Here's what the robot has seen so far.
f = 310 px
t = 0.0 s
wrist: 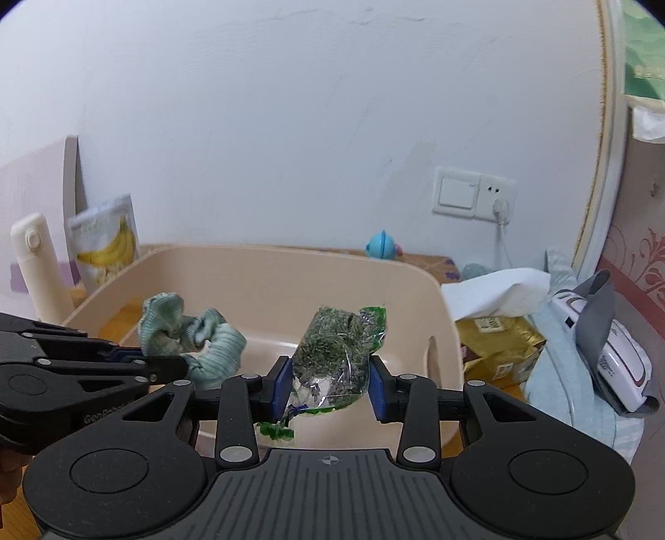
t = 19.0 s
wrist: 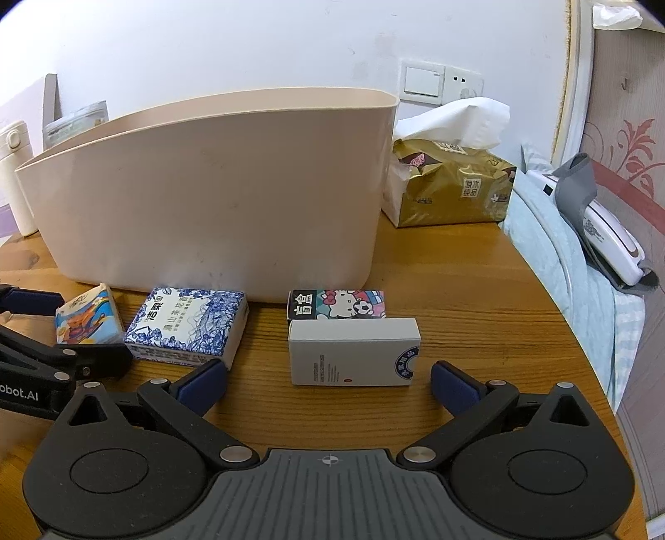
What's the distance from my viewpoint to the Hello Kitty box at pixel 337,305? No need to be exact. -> ~16 cm
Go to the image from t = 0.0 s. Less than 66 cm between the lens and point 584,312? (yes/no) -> yes
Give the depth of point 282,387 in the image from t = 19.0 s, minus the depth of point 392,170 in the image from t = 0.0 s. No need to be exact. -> -37 cm
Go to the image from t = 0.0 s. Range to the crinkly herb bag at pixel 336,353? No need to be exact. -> ~13 cm
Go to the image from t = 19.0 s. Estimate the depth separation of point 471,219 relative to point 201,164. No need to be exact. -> ~16 cm
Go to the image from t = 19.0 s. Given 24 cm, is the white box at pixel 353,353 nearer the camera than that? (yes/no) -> yes
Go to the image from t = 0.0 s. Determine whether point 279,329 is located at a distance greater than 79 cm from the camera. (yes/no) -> no
